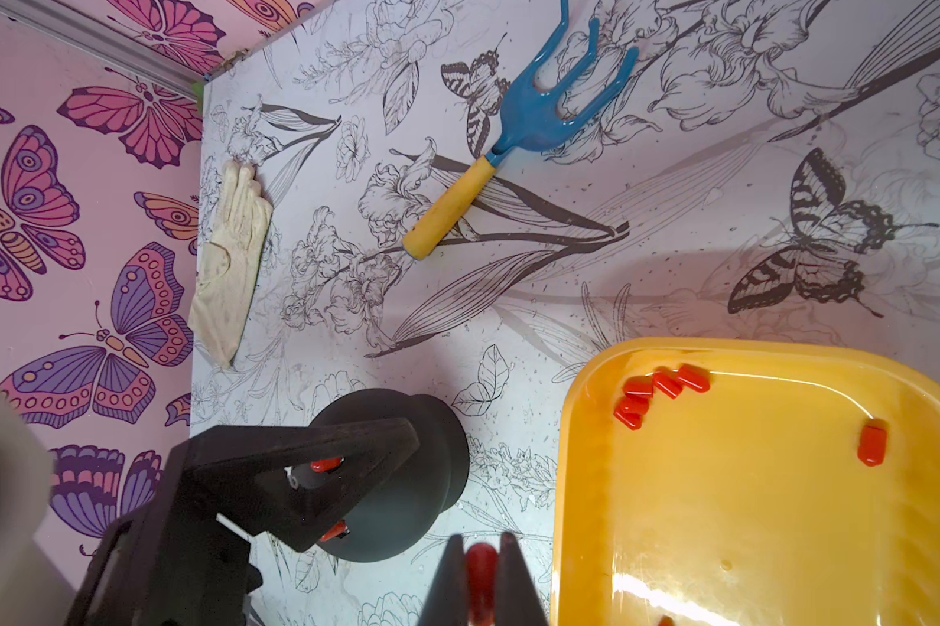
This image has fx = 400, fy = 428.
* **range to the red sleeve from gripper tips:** 13 mm
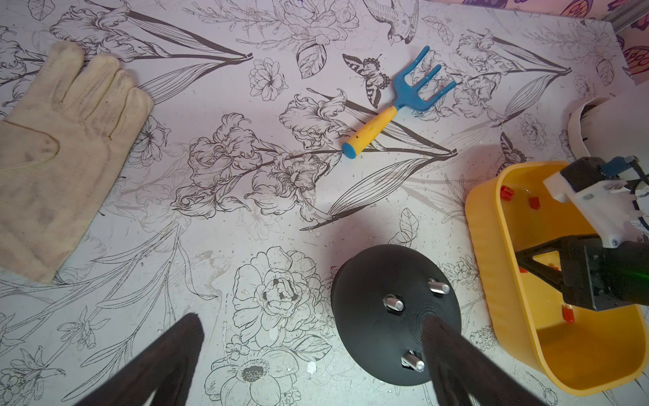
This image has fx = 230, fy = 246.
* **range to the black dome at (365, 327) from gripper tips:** 110 mm
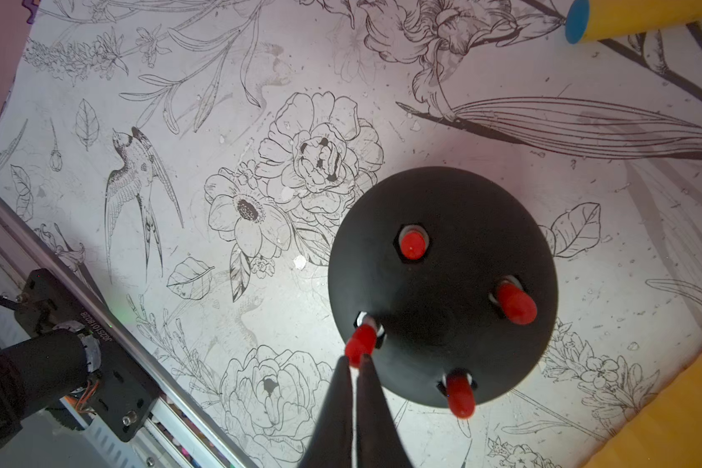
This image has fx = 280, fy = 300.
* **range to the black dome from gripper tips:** 43 mm
